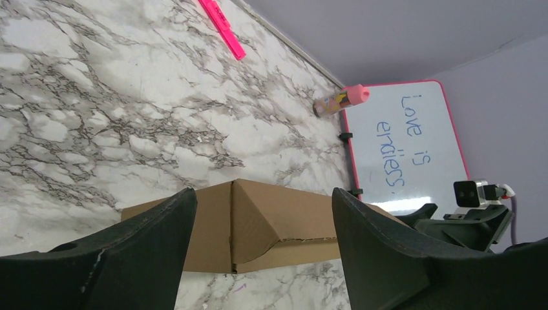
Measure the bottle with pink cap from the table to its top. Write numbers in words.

five inches

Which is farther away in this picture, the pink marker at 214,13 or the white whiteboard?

the white whiteboard

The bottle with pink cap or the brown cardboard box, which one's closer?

the brown cardboard box

